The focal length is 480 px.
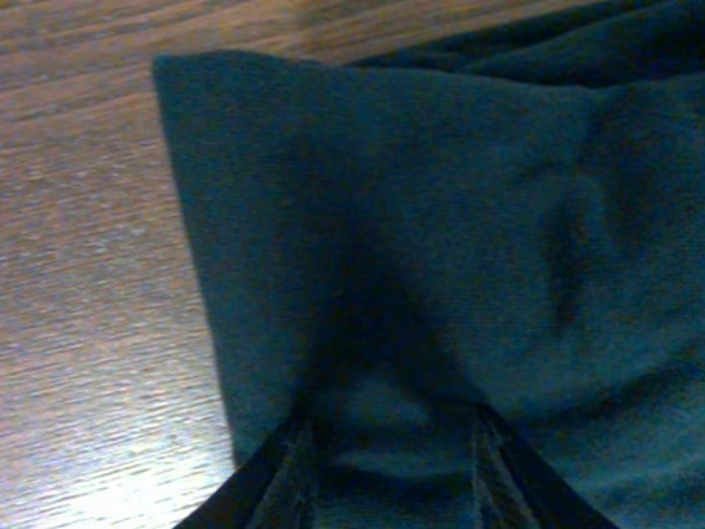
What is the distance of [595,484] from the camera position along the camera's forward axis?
110 millimetres

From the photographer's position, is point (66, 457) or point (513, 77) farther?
point (66, 457)

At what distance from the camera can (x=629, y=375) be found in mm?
103

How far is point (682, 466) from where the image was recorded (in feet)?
0.361

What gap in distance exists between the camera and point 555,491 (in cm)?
6.0

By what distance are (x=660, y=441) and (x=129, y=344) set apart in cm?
13.5

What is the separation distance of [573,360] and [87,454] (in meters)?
0.131

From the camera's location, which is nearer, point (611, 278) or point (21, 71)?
point (611, 278)

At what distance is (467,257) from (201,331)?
0.240ft

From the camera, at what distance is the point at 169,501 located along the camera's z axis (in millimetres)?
138

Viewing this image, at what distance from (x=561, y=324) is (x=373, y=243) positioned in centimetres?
4.6

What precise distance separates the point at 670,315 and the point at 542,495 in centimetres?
6.5

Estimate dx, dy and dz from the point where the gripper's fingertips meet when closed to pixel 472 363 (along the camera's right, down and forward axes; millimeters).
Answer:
(19, -12, 11)

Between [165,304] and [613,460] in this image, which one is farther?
[165,304]

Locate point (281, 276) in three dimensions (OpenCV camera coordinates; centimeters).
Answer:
(-1.6, 0.3, 11.0)

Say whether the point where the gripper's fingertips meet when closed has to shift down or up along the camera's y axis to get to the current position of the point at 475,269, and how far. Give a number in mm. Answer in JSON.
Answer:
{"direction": "up", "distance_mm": 33}

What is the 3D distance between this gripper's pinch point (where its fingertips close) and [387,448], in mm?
16

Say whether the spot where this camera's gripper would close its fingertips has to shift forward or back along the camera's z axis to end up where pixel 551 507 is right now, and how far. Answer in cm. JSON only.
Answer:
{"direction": "back", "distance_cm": 3.8}

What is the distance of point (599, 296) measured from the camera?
0.101 m

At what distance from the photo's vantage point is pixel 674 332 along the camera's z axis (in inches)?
3.97

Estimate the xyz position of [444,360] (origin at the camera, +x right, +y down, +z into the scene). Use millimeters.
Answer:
(21, 22, 107)

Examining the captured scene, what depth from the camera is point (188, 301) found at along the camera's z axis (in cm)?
13.0

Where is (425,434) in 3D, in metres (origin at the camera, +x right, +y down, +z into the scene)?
(0.017, 0.039, 0.107)

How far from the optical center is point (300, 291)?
110 millimetres

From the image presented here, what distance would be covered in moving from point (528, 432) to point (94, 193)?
12.2 cm
